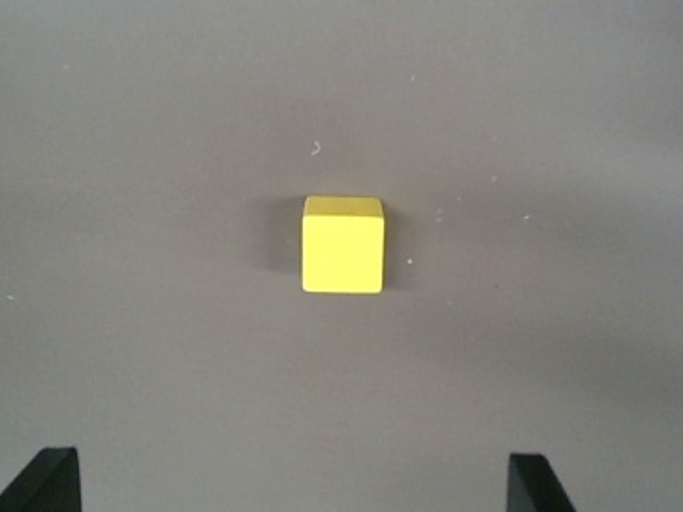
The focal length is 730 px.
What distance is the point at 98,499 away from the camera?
57.6 centimetres

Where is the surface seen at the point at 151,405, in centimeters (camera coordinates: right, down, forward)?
(-14.0, 11.0, 54.7)

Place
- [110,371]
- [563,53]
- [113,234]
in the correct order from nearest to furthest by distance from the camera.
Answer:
[563,53], [113,234], [110,371]

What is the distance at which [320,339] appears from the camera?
1.721 feet

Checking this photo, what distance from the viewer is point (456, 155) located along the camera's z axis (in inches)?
18.79

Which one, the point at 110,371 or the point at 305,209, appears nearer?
the point at 305,209

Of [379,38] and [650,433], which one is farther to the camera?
[650,433]

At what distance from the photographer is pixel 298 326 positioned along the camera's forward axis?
522mm

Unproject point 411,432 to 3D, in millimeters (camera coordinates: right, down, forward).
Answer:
(52, 129, 547)

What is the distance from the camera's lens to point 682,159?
473 mm

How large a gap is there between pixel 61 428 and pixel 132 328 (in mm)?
103

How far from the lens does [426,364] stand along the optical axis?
1.734 feet

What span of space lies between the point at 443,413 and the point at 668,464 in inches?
6.88

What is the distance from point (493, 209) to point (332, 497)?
25.4 centimetres

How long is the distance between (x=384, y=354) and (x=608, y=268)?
0.167m

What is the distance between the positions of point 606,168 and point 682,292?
0.350ft

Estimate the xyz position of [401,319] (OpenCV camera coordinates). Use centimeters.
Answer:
(4.2, 4.4, 51.7)

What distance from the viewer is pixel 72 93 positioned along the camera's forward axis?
472 mm

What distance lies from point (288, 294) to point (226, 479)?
16.0 cm

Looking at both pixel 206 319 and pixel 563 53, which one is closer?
pixel 563 53

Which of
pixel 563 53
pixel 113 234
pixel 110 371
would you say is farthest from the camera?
pixel 110 371

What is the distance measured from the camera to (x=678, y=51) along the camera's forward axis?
45.0cm

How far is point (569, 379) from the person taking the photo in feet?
1.735
